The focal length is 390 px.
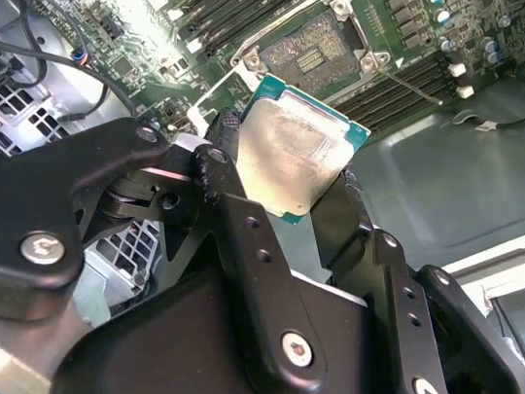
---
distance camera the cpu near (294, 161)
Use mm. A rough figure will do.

143 mm

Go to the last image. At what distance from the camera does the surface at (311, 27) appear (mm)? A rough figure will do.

266 mm

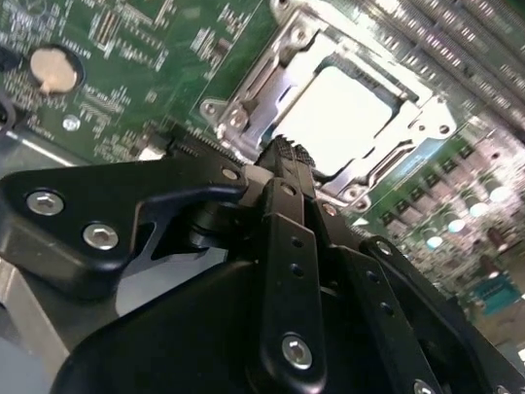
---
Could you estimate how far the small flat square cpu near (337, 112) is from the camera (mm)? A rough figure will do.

168 mm

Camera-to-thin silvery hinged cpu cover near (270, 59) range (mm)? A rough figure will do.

157 mm

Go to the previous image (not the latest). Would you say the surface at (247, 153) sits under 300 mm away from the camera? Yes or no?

yes

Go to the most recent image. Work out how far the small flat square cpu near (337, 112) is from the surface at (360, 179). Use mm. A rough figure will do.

40 mm

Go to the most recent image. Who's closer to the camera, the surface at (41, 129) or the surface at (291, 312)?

the surface at (291, 312)

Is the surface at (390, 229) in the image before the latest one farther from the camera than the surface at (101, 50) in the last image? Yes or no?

yes

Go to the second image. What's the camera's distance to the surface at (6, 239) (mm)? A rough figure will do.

66 mm

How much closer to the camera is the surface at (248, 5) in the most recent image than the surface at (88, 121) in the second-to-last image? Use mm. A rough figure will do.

178 mm

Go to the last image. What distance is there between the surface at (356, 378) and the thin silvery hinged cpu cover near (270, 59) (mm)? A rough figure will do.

125 mm

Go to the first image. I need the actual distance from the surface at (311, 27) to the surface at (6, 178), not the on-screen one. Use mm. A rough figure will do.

243 mm

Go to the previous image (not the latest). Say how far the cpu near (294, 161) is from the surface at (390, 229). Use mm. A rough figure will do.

136 mm

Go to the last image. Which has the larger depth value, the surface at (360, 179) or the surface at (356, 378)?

the surface at (360, 179)

